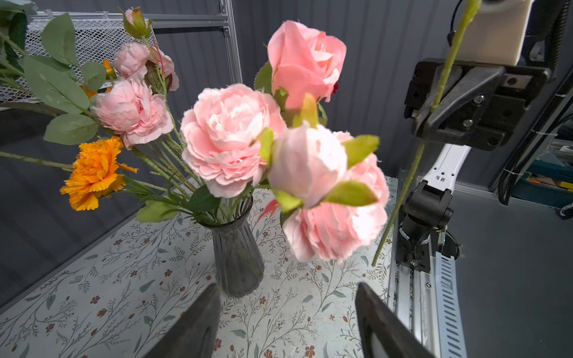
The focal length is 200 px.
Query: Pulling a string tight with the green leaf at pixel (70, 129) as the anchor and the smoky ribbed vase as the far end, which way does it stretch in the image, right or left?
Result: right
Query: Moving straight from the camera at a steady speed, which of the smoky ribbed vase or the rose at pixel (231, 113) would be reached sooner?
Result: the rose
Query: Suppose the rose at pixel (231, 113) and the smoky ribbed vase were shifted, keeping their distances from the camera, so it looked straight through both. Which would be at the back, the smoky ribbed vase or the rose at pixel (231, 113)?
Result: the smoky ribbed vase
Query: Suppose a haze effect is added that grows stronger toward the bottom of the picture; which of the green leaf or the smoky ribbed vase looks hazier?
Result: the smoky ribbed vase
Query: Suppose the gripper picks items starting from the bottom of the frame and working up. Which of the smoky ribbed vase or the rose at pixel (231, 113) does it pick first?
Result: the smoky ribbed vase
Query: If I tell a helper to swap the green leaf with the smoky ribbed vase, in which direction would they carry the green leaf across the image, left or right?
Result: right
